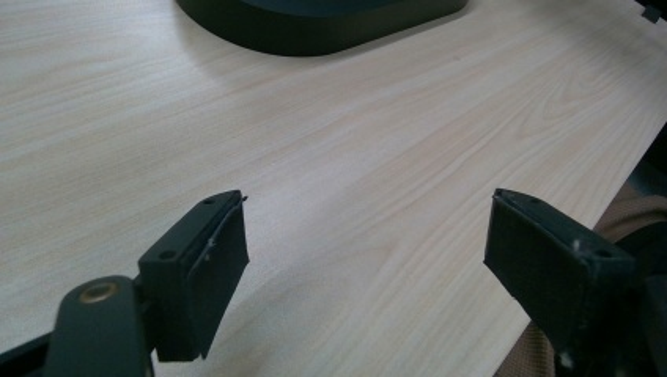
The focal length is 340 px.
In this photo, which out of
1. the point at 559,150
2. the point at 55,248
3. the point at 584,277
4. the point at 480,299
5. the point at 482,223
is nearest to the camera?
the point at 584,277

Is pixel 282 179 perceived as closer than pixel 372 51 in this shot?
Yes

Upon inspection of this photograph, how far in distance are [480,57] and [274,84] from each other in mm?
182

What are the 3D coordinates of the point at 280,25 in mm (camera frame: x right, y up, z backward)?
(-31, 97, -202)

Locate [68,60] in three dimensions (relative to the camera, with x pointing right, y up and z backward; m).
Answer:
(-0.138, 0.067, -0.176)

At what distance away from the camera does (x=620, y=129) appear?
282 millimetres

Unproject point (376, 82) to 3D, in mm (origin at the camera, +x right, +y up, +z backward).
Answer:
(29, 72, -231)

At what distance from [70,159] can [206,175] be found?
0.058 m

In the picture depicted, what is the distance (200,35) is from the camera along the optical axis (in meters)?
0.210

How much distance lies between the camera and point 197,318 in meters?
0.070

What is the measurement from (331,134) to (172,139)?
83 mm

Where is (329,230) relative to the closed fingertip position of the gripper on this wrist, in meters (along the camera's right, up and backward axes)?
(-0.012, -0.012, -0.051)

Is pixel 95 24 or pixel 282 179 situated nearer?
pixel 282 179

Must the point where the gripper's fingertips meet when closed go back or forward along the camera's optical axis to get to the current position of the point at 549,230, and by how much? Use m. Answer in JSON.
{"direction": "back", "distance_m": 0.040}

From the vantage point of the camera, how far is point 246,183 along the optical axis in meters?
0.166

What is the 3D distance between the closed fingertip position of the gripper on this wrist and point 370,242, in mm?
57

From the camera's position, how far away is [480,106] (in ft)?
0.813

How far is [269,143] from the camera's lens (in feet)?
0.596

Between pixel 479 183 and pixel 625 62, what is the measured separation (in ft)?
0.952

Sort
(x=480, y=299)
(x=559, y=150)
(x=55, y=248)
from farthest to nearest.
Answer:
(x=559, y=150) > (x=480, y=299) > (x=55, y=248)

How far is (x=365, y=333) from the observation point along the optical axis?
14.4 centimetres

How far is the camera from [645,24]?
1.396ft

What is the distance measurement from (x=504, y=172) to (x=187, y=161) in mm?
187

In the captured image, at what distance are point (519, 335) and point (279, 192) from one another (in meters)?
0.134

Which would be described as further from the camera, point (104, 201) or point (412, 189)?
point (412, 189)

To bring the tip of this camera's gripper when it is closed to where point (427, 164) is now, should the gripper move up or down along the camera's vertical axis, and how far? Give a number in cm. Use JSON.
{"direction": "up", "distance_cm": 2.2}

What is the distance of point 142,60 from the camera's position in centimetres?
18.8
